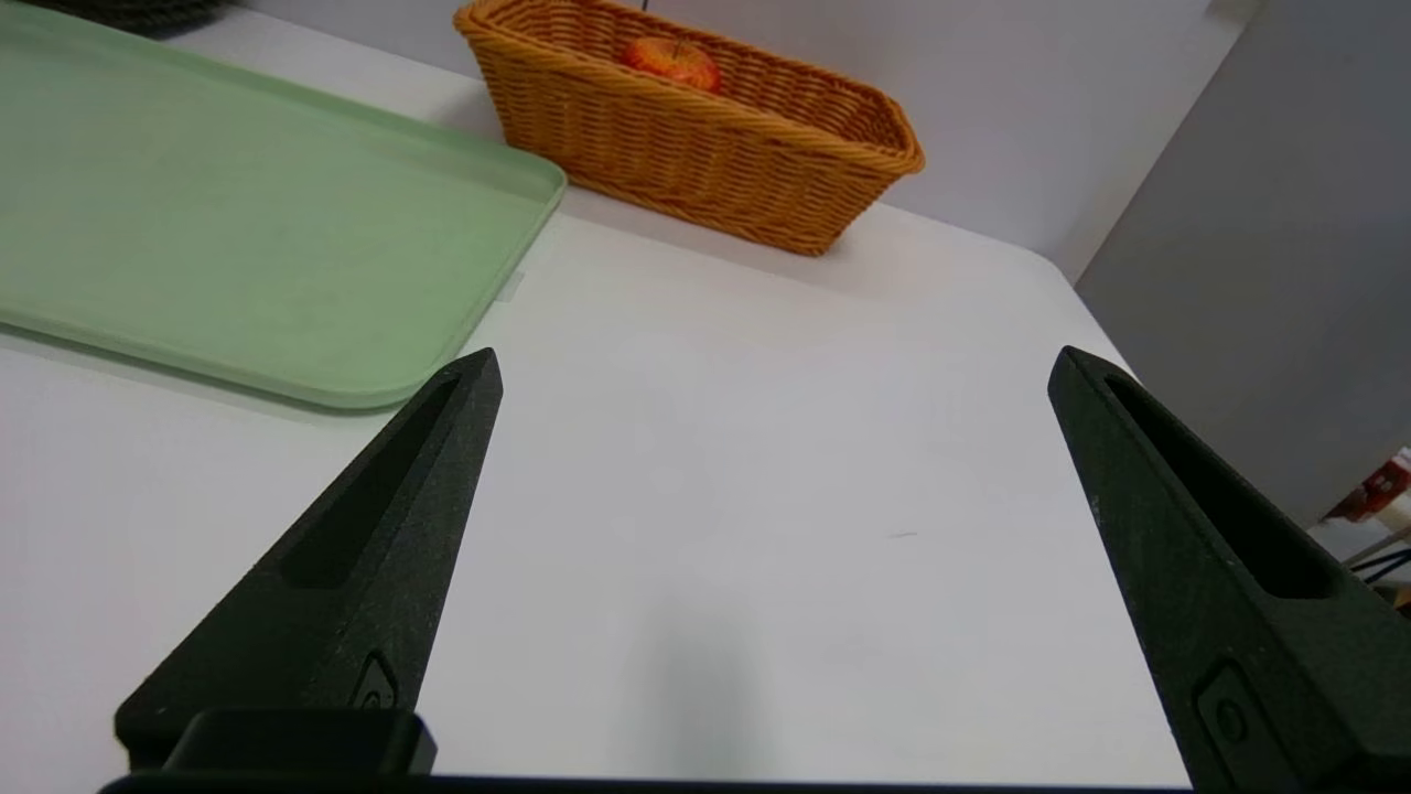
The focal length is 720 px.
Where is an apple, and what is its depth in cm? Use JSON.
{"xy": [684, 53], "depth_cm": 50.4}
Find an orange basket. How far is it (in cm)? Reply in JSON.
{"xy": [766, 158], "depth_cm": 43.2}
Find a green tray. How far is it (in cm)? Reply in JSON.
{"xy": [267, 238], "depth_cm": 33.3}
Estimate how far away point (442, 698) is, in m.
0.19
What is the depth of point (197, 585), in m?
0.20
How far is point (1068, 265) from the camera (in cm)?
66.2
